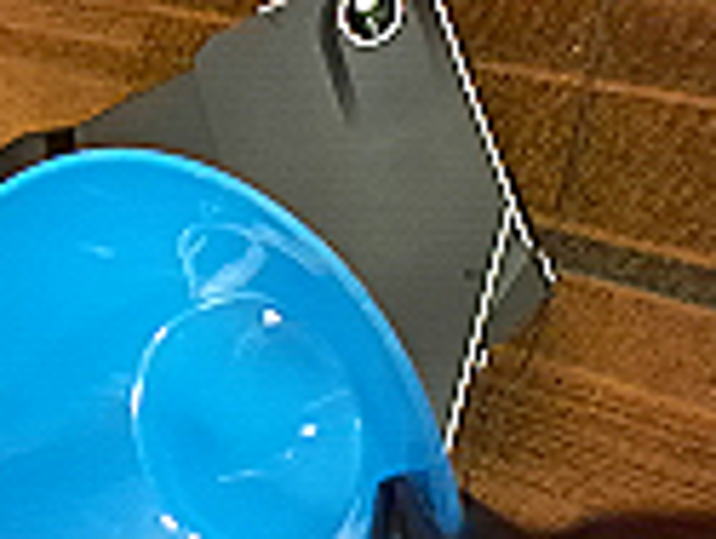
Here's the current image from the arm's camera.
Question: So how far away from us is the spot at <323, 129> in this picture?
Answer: 44cm

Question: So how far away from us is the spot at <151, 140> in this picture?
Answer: 53cm

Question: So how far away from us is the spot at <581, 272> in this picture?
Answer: 65cm

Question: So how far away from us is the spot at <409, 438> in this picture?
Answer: 12cm

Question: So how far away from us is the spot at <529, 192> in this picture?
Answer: 66cm

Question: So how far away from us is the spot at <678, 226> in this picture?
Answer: 63cm

